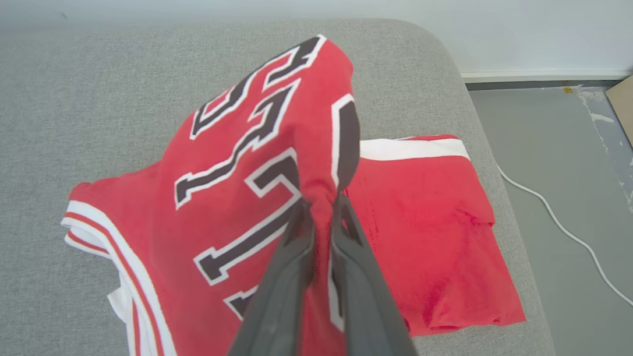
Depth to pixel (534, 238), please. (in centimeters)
58.7 centimeters, roughly.

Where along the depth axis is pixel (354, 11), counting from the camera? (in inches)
19.1 inches from the camera.

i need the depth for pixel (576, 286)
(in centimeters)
It's about 55.1 centimeters away.

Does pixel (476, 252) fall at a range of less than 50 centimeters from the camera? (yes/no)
yes

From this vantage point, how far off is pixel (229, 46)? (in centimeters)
Roughly 31.5 centimeters.

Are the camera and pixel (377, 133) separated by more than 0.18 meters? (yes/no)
yes

